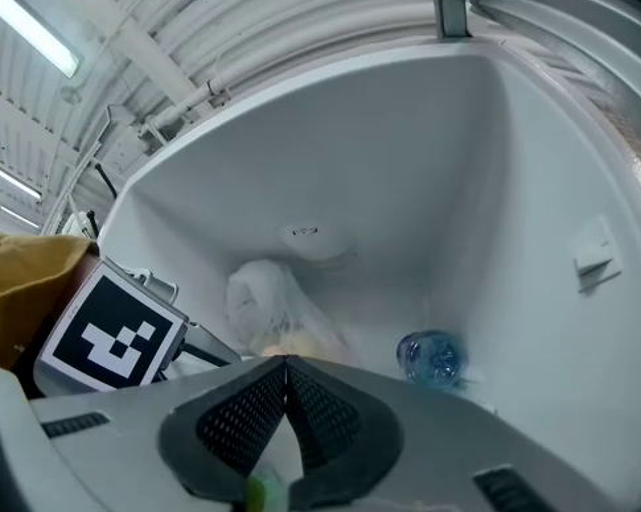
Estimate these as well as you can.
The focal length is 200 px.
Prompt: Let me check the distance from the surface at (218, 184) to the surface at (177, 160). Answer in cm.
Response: Approx. 5.4 cm.

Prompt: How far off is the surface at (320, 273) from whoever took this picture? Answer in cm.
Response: Approx. 42.6 cm.

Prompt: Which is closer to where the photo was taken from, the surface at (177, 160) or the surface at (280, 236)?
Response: The surface at (177, 160).

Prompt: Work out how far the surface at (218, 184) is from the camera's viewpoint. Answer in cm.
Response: Approx. 21.0 cm.

